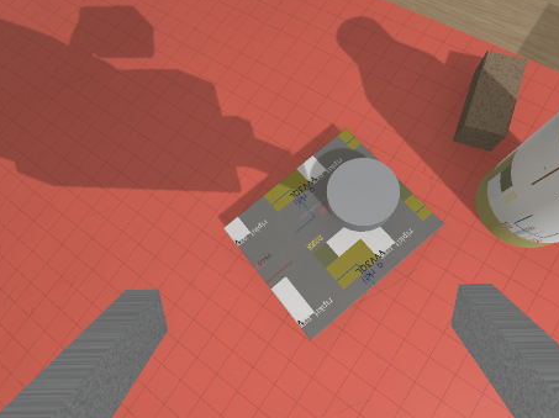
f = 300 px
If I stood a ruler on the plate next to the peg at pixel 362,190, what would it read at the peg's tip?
14 millimetres

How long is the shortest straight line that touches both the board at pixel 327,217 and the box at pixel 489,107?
47 millimetres

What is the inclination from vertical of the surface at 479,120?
88°

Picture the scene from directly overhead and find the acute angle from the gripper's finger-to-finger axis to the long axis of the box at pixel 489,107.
68°

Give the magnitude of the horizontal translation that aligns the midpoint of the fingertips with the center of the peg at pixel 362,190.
63 millimetres

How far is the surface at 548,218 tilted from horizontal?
90°

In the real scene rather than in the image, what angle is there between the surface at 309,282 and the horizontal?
0°

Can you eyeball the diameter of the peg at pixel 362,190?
39 millimetres

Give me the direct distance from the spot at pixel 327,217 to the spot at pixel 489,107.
112 millimetres

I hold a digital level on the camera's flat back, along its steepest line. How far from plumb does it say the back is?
69°

